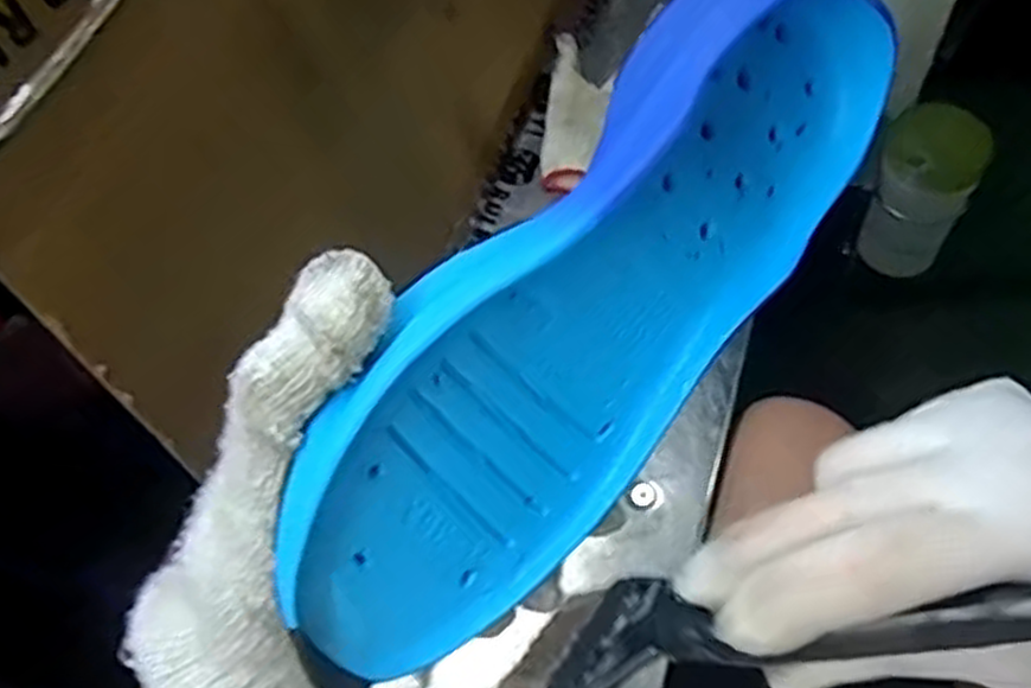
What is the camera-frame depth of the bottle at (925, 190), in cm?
74.7
